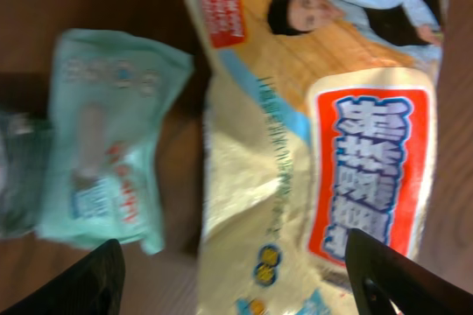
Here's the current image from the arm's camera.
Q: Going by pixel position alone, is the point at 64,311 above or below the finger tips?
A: below
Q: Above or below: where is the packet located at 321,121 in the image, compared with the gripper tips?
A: above
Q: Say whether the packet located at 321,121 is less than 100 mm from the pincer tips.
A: yes
